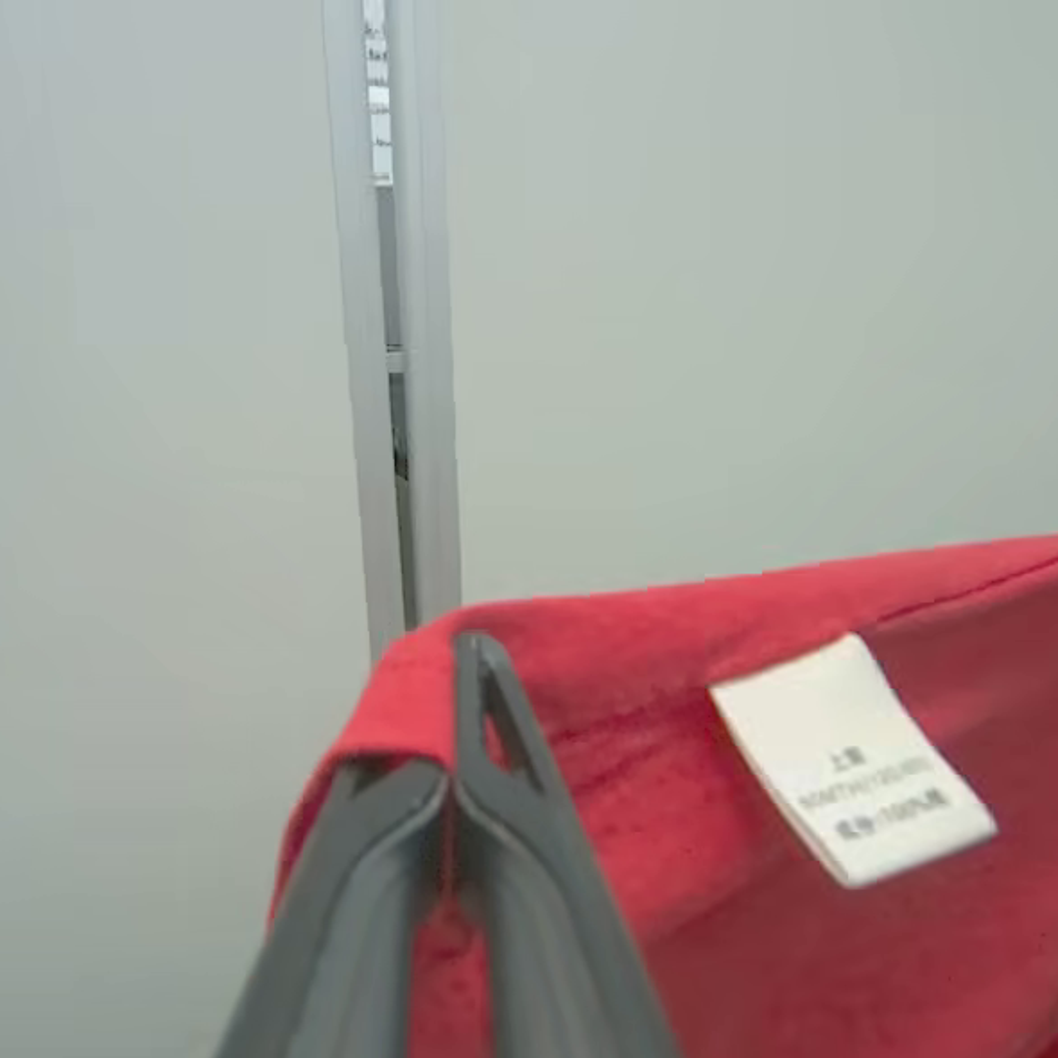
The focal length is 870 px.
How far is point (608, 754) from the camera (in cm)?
12.4
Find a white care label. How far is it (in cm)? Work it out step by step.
Location: (875, 800)
Opposite edges: (777, 666), (924, 863)
Span in pixels = sqrt((924 - 777)^2 + (863 - 666)^2) = 246 px
Actual span ≈ 3.2 cm
Depth = focal length * actual span / span in pixels = 870 * 3.2 / 246 = 11.3 cm
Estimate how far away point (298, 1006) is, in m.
0.061
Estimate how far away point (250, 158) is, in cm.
58.3
